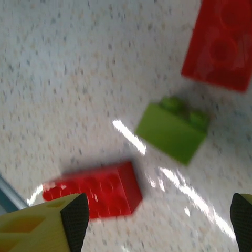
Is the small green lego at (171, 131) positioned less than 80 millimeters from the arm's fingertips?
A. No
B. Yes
B
